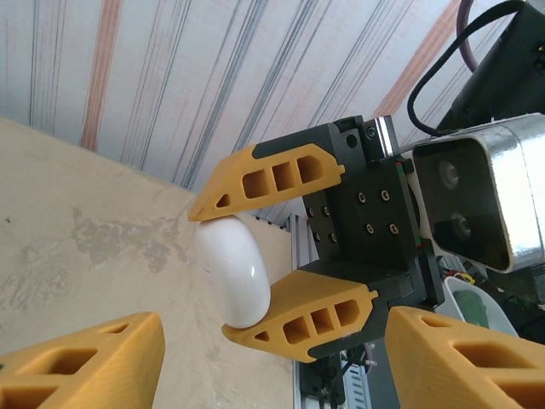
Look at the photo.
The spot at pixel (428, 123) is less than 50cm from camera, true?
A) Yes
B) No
B
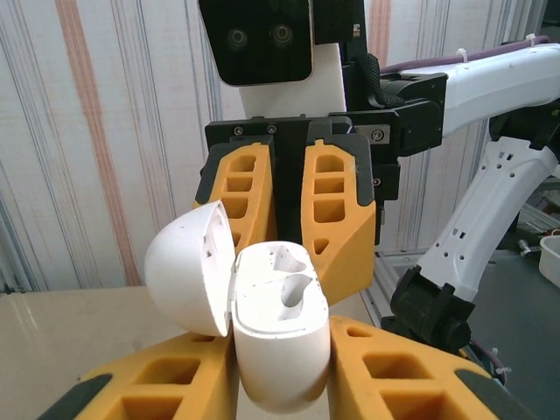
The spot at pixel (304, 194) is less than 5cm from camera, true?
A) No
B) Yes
A
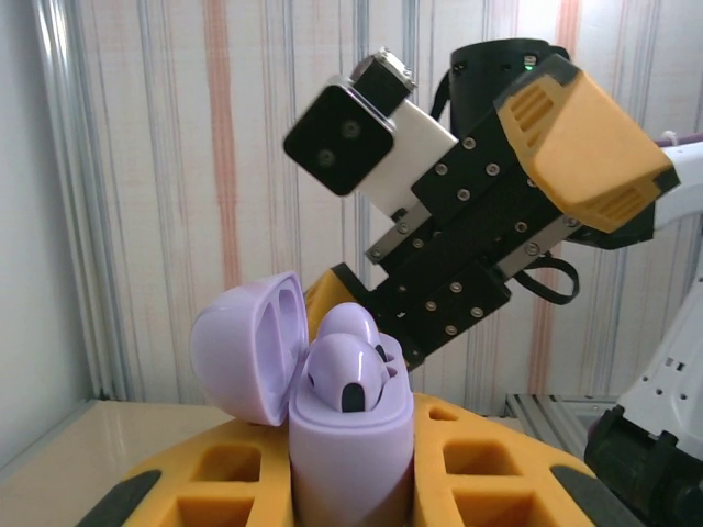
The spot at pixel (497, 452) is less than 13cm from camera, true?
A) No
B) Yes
B
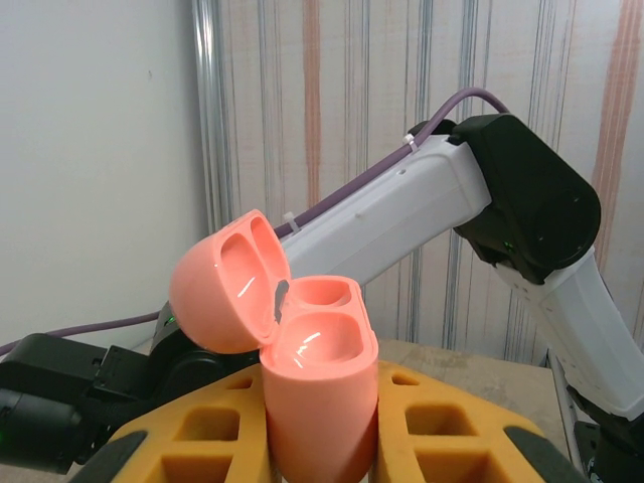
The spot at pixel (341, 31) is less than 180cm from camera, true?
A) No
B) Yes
B
